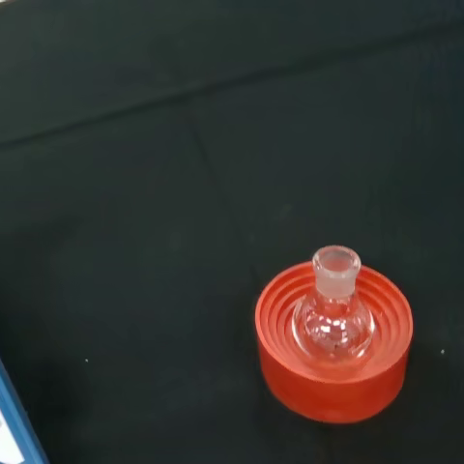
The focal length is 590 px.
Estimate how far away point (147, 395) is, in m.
0.411
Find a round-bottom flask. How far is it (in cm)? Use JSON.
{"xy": [334, 322], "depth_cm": 36.0}
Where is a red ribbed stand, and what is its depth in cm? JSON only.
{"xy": [334, 363], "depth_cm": 35.9}
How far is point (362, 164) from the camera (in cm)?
52.8
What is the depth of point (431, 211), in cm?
48.0
